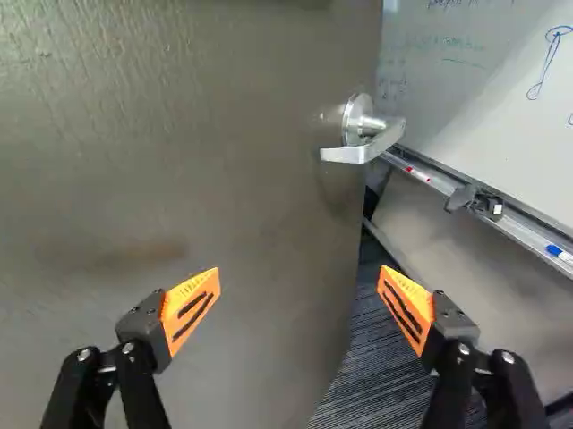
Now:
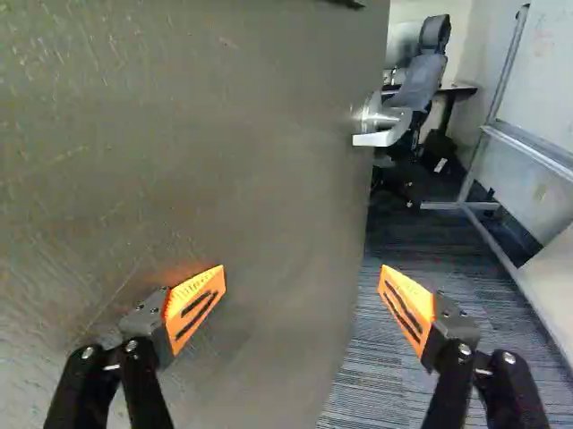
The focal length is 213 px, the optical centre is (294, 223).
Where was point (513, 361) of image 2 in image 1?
on the gripper
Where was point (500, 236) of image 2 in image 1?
hidden
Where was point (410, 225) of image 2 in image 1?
hidden
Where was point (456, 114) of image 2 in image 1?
hidden
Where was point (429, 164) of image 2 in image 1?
hidden
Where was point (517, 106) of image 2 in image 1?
hidden
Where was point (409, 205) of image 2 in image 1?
hidden
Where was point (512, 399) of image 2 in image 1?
on the gripper
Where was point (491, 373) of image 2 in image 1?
on the gripper
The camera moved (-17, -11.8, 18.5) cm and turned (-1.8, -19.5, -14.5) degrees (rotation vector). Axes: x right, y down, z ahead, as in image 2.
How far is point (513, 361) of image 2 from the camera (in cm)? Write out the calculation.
Match in image 1: it moves with the camera, so can't triangulate
Depth by eye ≈ 9.4 cm
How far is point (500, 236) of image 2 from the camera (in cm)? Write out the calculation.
Match in image 1: hidden, so can't triangulate
Depth by eye ≈ 141.8 cm
